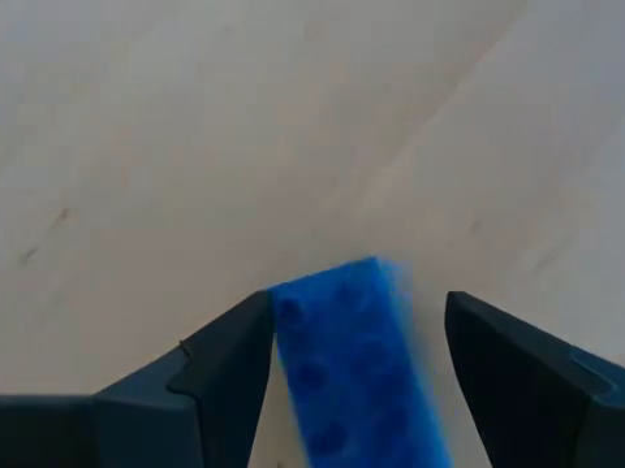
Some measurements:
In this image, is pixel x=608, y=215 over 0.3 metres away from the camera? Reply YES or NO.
NO.
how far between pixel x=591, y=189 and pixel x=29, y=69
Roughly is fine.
0.19 metres.
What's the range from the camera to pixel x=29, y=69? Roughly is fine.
0.14 metres.
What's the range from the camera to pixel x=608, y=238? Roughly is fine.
0.14 metres.
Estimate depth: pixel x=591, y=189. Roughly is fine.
0.14 metres.
